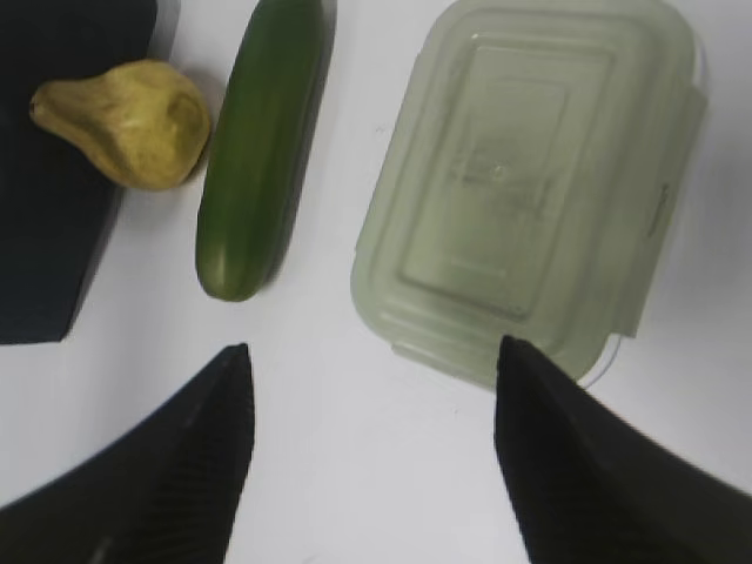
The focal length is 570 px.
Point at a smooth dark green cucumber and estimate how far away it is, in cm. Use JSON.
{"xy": [260, 146], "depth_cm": 28.8}
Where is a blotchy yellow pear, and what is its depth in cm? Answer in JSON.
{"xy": [123, 123], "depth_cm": 30.1}
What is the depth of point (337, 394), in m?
0.29
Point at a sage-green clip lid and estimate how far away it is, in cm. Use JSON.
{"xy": [529, 189], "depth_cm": 20.0}
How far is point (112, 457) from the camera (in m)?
0.08
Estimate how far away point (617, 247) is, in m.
0.19
